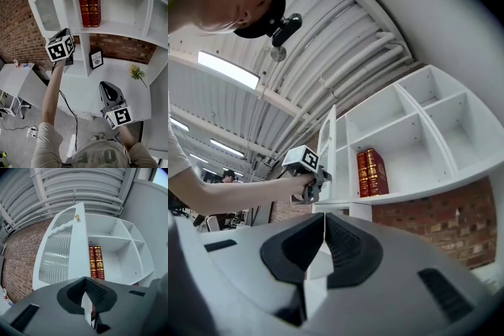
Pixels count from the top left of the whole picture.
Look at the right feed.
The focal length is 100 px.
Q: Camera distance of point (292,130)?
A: 1.71m
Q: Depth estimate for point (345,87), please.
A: 0.99m
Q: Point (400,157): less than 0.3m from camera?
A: nope
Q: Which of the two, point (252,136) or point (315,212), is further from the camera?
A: point (252,136)
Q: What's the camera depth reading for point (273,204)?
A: 2.10m
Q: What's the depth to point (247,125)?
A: 1.84m
